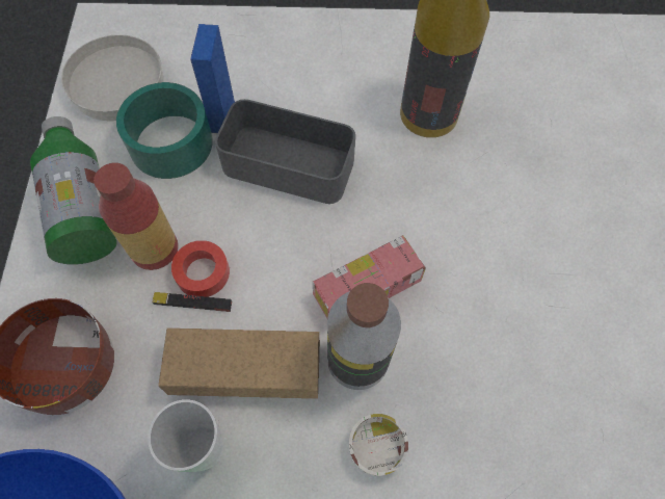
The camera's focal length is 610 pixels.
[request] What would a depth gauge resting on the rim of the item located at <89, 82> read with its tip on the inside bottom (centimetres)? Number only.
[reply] 1.5
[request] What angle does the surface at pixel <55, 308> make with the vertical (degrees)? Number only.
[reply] 2
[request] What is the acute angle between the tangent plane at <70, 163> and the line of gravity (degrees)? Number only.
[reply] 67
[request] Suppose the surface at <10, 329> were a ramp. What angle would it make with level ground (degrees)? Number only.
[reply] 88
